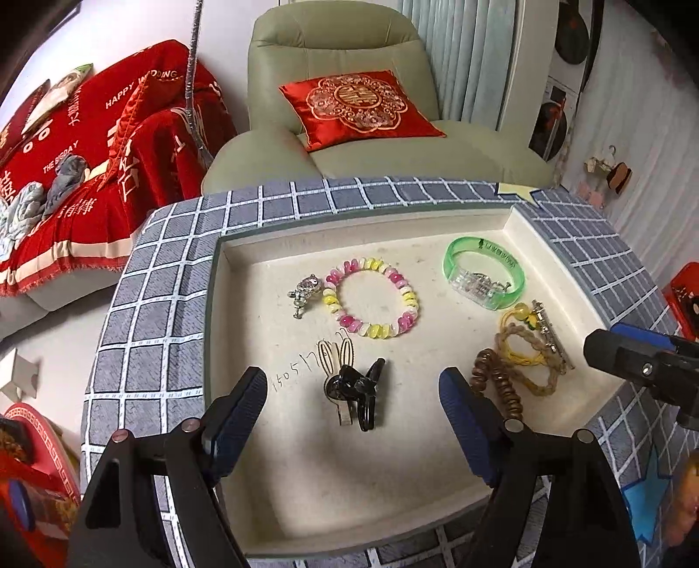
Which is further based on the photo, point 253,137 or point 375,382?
point 253,137

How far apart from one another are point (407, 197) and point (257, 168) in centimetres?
33.4

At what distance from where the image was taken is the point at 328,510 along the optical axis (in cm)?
10.9

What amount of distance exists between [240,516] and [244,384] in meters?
0.074

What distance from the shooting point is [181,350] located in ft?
0.540

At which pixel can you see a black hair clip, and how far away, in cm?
(358,393), 13.6 cm

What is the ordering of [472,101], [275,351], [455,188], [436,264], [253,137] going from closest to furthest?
[275,351], [436,264], [455,188], [253,137], [472,101]

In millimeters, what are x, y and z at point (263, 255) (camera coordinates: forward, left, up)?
(210, 72, 35)

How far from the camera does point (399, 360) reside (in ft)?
0.540

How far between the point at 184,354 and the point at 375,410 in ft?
0.450

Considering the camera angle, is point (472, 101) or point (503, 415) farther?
point (472, 101)

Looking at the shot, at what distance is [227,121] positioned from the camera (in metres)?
0.996

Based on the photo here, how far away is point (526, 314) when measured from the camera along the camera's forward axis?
7.07 inches

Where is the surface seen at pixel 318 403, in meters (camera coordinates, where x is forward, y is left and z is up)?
(0.146, 0.020, -0.060)

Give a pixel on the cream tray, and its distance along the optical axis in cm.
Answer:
[305,489], 11.6 cm

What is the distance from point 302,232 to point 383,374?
0.124 m

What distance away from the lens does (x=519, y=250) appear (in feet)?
0.793

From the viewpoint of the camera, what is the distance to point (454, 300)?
0.196 metres

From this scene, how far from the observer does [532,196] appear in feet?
1.090
